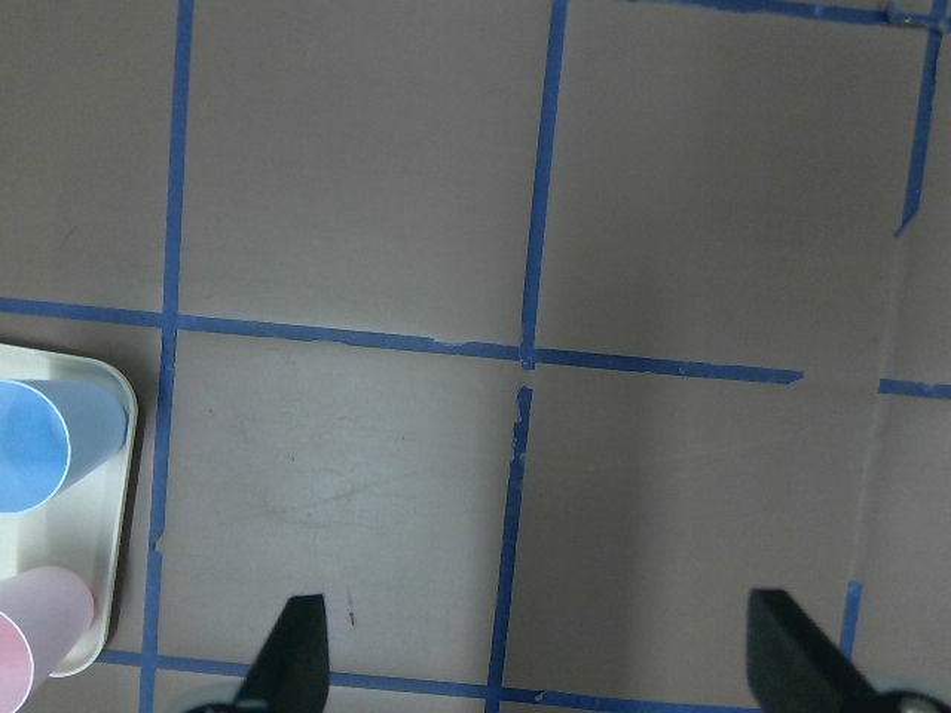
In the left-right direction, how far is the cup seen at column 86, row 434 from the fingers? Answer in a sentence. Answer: The TCP must translate sideways to align with the cup seen at column 86, row 434, by 9.6 in left.
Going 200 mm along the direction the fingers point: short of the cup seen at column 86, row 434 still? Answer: Yes.
